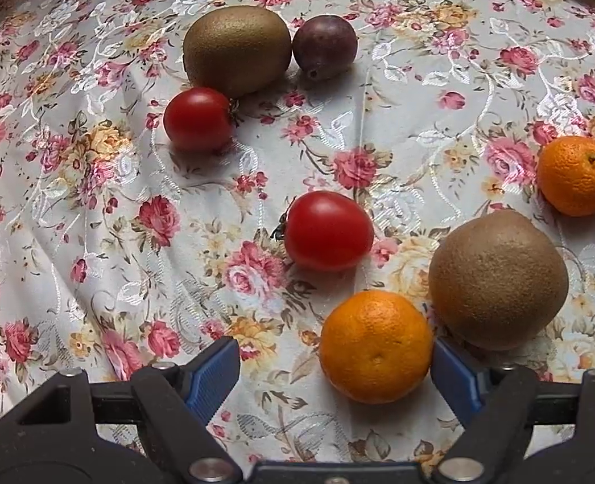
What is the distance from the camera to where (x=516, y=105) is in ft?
0.66

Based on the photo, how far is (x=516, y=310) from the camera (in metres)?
0.13

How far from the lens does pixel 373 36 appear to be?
22.6cm

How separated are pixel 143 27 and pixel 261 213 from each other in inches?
6.87

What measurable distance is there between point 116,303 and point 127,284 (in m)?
0.01

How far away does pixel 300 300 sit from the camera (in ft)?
0.59

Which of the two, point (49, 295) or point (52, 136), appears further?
point (52, 136)

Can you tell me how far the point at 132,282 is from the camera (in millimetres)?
190

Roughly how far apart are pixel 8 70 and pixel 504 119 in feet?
1.18

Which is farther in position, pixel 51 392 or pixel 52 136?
pixel 52 136

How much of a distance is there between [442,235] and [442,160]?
0.04 m

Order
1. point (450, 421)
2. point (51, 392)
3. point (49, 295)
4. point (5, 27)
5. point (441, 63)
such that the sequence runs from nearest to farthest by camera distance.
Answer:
point (51, 392)
point (450, 421)
point (49, 295)
point (441, 63)
point (5, 27)

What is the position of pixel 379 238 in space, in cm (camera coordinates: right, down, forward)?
(3.6, -0.1, 18.5)

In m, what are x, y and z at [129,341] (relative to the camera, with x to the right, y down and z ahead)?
(-0.075, 0.043, 0.175)

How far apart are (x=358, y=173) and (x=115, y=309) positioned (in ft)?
0.42

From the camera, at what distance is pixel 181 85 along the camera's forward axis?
229mm

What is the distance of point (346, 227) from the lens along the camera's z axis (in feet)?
0.54

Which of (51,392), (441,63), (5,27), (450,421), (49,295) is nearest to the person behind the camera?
(51,392)

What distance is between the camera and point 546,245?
137 mm

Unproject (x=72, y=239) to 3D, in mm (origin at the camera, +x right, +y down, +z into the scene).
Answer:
(-120, -2, 203)

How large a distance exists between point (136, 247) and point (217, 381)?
102 mm

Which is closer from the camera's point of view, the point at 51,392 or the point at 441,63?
the point at 51,392

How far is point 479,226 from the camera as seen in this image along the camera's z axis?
147 mm
